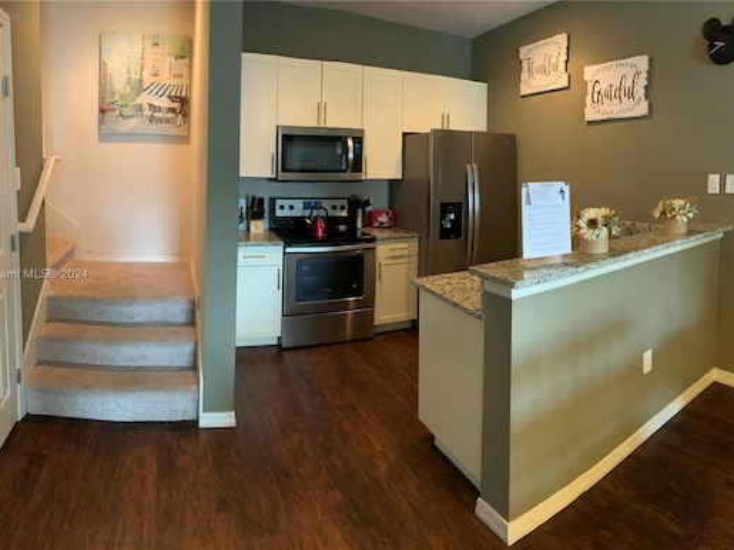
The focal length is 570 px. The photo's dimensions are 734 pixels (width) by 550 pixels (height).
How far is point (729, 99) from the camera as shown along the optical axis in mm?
3551

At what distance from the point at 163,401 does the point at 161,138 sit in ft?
8.02

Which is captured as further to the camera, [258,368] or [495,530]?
[258,368]

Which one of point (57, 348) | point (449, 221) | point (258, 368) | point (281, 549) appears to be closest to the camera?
point (281, 549)

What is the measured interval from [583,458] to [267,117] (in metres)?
3.33

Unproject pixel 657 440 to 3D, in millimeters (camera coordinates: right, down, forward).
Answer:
(1511, 863, 2992)

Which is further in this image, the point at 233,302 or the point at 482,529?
the point at 233,302

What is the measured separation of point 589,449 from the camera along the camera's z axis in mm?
2552

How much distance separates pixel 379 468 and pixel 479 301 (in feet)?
3.12

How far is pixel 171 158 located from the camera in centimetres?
472

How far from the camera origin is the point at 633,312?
2748 mm

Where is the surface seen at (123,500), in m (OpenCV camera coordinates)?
(-1.02, 0.94, 2.38)

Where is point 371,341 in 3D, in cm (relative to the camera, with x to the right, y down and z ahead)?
(3, 55, 476)

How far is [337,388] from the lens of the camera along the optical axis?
370cm

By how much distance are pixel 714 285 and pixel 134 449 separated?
3.60 meters

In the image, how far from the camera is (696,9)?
3673 millimetres

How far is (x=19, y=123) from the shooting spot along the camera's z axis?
3.08m

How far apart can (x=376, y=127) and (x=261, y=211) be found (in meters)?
1.24

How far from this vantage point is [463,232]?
500 centimetres

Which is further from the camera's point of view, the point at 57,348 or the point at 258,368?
the point at 258,368

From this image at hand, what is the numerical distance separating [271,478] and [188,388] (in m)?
0.83

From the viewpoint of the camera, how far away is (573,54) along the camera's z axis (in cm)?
460

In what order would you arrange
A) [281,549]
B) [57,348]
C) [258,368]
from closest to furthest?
1. [281,549]
2. [57,348]
3. [258,368]
